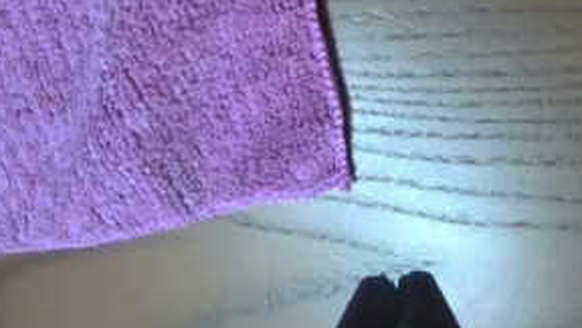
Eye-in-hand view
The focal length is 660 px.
whats closer to the camera the spot at pixel x=407, y=179 or the spot at pixel x=114, y=248 -> spot at pixel x=407, y=179
How much distance separates the camera from the spot at pixel x=205, y=173? Report lengths in inches. Number only. -> 8.5
Can you estimate how far the spot at pixel x=114, y=248 is from the spot at pixel x=180, y=302? Report lengths in inches. Number only. -> 1.2
